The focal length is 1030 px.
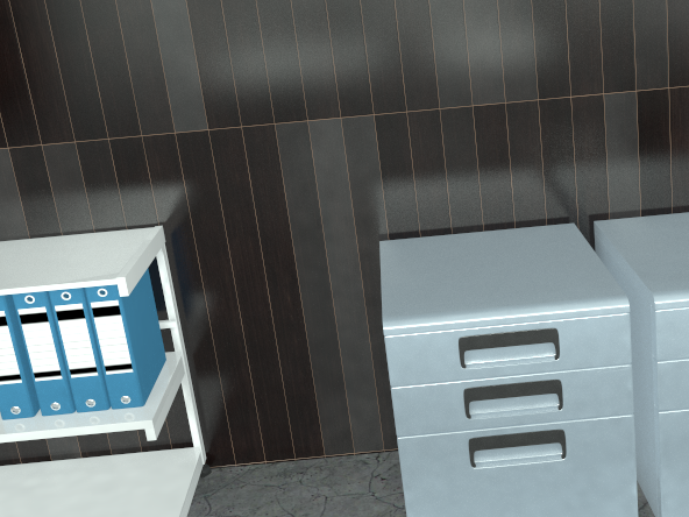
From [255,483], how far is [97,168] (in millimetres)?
872

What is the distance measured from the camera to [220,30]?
7.65ft

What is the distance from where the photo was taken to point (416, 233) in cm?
248

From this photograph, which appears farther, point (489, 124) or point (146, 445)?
point (146, 445)

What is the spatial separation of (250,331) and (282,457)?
0.37 m

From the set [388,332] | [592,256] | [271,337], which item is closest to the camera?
[388,332]

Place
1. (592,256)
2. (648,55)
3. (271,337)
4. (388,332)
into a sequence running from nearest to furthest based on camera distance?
(388,332), (592,256), (648,55), (271,337)

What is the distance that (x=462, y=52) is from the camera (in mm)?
2334

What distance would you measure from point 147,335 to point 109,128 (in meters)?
0.48

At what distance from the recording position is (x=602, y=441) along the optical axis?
79.9 inches

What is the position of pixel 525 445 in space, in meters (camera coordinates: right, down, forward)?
(0.36, 0.37, 2.03)

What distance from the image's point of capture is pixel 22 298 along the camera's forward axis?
2200 millimetres

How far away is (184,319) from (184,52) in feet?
2.15

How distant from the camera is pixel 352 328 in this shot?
2576 millimetres

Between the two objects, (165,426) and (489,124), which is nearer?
(489,124)

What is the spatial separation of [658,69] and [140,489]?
61.7 inches

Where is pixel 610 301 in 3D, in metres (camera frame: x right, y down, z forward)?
(0.50, 0.08, 1.92)

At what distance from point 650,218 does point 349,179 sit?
72 cm

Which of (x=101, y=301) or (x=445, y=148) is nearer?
(x=101, y=301)

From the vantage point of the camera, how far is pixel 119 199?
2468mm

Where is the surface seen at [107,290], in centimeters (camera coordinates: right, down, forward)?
(-49, 7, 219)

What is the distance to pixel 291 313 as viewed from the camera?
2563mm

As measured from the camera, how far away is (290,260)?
98.9 inches
